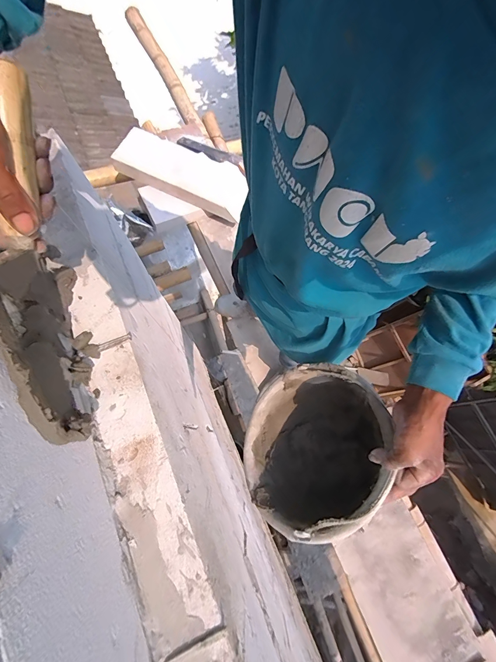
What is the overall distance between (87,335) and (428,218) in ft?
1.467

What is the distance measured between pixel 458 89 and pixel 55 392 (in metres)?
0.434

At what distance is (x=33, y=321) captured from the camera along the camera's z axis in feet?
1.280

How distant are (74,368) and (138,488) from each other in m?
0.175

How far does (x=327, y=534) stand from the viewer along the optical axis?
43.0 cm

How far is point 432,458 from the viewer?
372 millimetres

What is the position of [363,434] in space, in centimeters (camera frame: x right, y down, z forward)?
(19.4, 17.3, 54.8)

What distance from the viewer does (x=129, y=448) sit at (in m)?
0.436

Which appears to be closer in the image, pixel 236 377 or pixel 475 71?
pixel 475 71

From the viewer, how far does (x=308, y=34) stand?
0.609ft

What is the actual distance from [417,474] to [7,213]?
0.487 metres

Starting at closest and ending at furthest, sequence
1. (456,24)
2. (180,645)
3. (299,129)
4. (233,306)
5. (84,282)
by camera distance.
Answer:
(456,24), (299,129), (180,645), (84,282), (233,306)

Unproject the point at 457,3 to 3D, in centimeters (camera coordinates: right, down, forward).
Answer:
(8.3, -12.9, 12.9)

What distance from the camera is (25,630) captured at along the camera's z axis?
220 millimetres

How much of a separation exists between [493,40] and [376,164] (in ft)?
0.233

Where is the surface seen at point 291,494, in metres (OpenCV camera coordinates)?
(0.072, 0.269, 0.538)

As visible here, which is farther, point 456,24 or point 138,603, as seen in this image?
point 138,603

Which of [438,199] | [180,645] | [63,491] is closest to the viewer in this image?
[438,199]

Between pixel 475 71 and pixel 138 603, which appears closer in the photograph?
pixel 475 71

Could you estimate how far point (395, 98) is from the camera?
16.4cm

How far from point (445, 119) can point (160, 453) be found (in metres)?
0.439

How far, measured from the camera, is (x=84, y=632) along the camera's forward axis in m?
0.273

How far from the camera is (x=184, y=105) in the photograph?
165.2 centimetres
